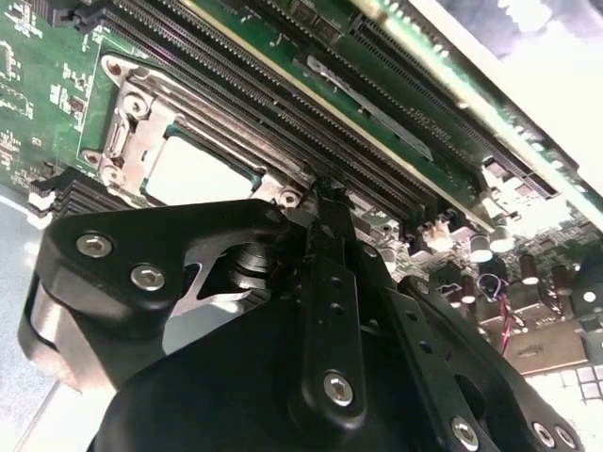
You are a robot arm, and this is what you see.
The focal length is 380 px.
(1) Camera distance of the surface at [228, 217] in cm? No need to be exact.
Solution: 10
(2) Camera distance of the surface at [409, 320] in cm? No need to be exact.
Solution: 9
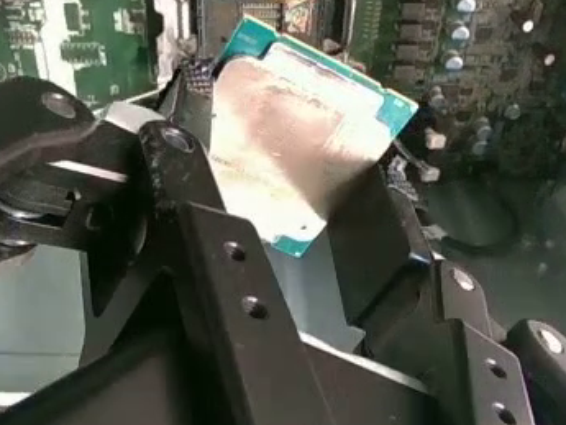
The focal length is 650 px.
(3) Camera distance of the surface at [314, 163] in cm? No need to be exact.
Solution: 15
(4) Camera distance of the surface at [69, 237] in cm? No need to be exact.
Solution: 10
